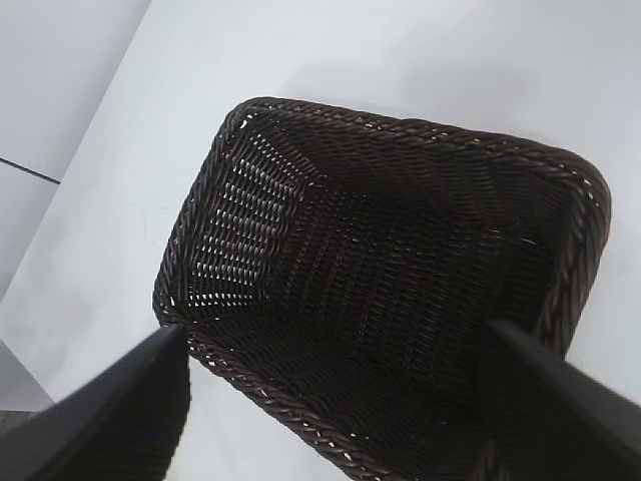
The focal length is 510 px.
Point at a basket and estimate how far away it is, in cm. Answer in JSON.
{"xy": [348, 246], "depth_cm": 42.5}
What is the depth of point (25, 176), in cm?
69.2
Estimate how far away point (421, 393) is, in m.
0.346
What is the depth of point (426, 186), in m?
0.355
